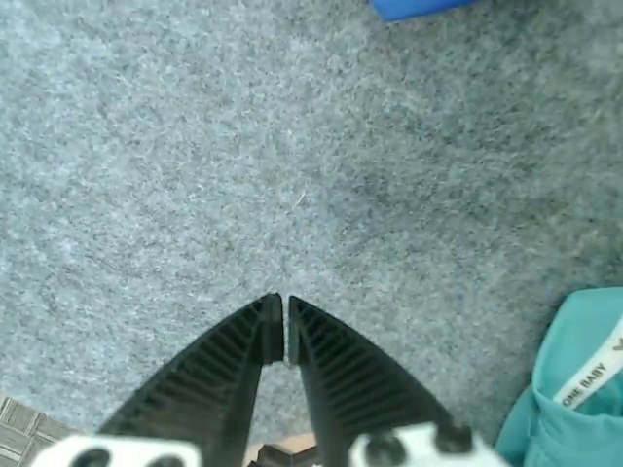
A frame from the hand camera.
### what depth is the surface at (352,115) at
The distance from the camera to the surface at (352,115) comes out to 15.1 centimeters.

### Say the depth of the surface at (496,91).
In this image, the depth of the surface at (496,91) is roughly 14.8 centimeters.

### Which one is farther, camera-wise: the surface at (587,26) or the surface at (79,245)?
Comparing how far the surface at (587,26) and the surface at (79,245) are from the camera, the farther is the surface at (79,245).

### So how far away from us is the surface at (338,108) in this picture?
In camera coordinates, the surface at (338,108) has a depth of 15.0 centimeters.

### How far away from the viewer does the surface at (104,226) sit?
The surface at (104,226) is at a depth of 16.5 centimeters.

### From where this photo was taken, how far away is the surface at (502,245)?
Relative to the camera, the surface at (502,245) sits at a depth of 16.7 centimeters.

